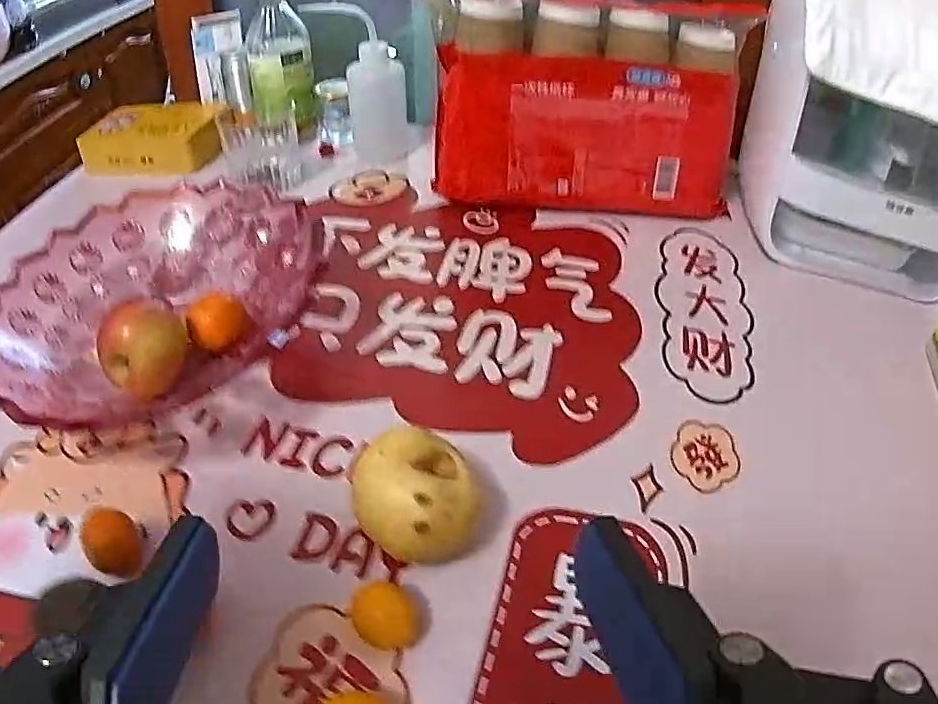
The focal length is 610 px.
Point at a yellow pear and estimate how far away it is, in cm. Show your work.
Position in the image: (417, 495)
Opposite edges: (364, 445), (469, 549)
Size in the image = sqrt((469 - 364)**2 + (549 - 445)**2) = 148 px
Real size ~ 7.7 cm
Distance from the camera = focal length * real size / size in the image = 610 * 7.7 / 148 = 31.7 cm
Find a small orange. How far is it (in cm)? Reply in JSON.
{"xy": [217, 320], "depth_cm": 41.9}
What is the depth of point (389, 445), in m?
0.311
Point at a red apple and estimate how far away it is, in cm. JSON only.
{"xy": [142, 345], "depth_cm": 37.8}
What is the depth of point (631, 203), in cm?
53.8
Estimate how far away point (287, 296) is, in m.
0.421
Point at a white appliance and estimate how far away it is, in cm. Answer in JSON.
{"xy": [885, 145], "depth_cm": 37.2}
